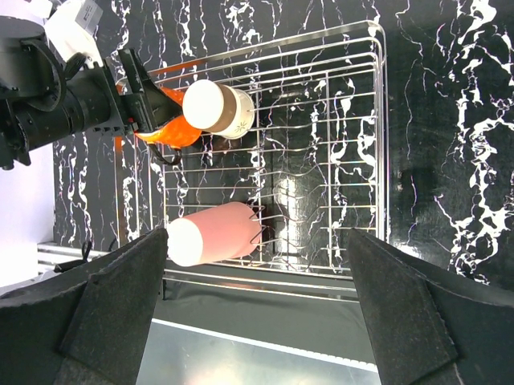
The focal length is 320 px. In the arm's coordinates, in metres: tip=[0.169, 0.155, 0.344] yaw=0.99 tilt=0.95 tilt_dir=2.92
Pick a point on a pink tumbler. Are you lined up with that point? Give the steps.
Pink tumbler: at (214, 234)
Going straight down, the gripper lands at: (364, 207)
Offset right in the image ≈ -0.161 m
Offset up in the image ≈ -0.029 m
Image right, in the arm's axes = (cos(yaw), sin(yaw)) = (cos(0.99), sin(0.99)) = (0.549, 0.836)
Image up, in the arm's axes = (-sin(yaw), cos(yaw)) = (-0.836, 0.549)
Move = offset right × image right + offset up × image up = -0.161 × (0.549, 0.836) + (-0.029) × (-0.836, 0.549) = (-0.064, -0.151) m
Target = tip + move = (0.169, 0.155) + (-0.064, -0.151) = (0.105, 0.004) m
Length of the move = √((-0.064)² + (-0.151)²) = 0.164 m
Lined up (within 0.02 m)? 0.164 ≥ 0.02, so no
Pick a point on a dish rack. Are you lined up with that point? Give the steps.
Dish rack: at (307, 168)
Going straight down, the gripper lands at: (364, 207)
Offset right in the image ≈ -0.081 m
Offset up in the image ≈ 0.060 m
Image right, in the arm's axes = (cos(yaw), sin(yaw)) = (cos(0.99), sin(0.99)) = (0.549, 0.836)
Image up, in the arm's axes = (-sin(yaw), cos(yaw)) = (-0.836, 0.549)
Move = offset right × image right + offset up × image up = -0.081 × (0.549, 0.836) + 0.060 × (-0.836, 0.549) = (-0.095, -0.035) m
Target = tip + move = (0.169, 0.155) + (-0.095, -0.035) = (0.074, 0.120) m
Length of the move = √((-0.095)² + (-0.035)²) = 0.101 m
Lined up (within 0.02 m)? 0.101 ≥ 0.02, so no
